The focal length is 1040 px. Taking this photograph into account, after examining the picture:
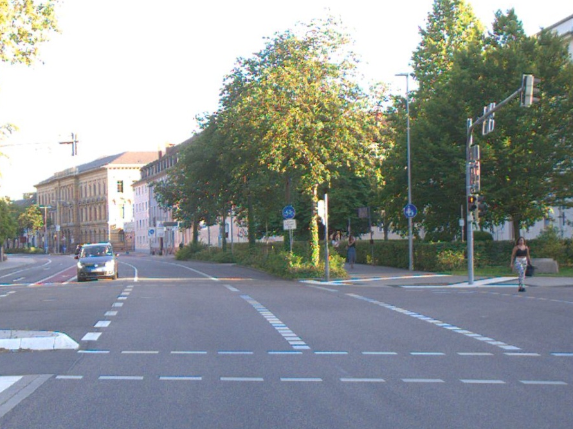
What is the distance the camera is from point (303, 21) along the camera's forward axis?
145ft

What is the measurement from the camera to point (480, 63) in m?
47.8

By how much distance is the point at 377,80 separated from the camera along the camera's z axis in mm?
41966

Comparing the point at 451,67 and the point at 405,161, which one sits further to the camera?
the point at 405,161

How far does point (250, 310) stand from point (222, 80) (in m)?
30.1

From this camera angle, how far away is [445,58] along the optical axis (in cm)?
5521

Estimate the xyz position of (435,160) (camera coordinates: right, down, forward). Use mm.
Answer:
(6550, -2289, 46556)

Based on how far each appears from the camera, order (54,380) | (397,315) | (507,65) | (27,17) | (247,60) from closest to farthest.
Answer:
(54,380) < (397,315) < (27,17) < (507,65) < (247,60)

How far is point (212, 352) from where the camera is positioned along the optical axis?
585 inches

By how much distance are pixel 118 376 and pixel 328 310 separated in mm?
12146

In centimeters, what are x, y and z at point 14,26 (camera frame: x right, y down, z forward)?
(-1100, -725, 4147)

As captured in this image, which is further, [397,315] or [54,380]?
[397,315]

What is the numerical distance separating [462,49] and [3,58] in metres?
21.0

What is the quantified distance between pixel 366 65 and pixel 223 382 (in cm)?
3373

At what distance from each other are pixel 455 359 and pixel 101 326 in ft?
25.4

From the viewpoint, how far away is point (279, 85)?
1666 inches

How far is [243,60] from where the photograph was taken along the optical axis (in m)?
50.2

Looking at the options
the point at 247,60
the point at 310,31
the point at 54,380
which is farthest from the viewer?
the point at 247,60

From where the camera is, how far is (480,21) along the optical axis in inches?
2193

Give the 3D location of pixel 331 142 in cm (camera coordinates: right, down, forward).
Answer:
(184, -280, 4284)

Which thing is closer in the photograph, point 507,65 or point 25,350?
point 25,350

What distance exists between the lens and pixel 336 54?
1734 inches

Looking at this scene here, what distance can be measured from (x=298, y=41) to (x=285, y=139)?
14.2 ft
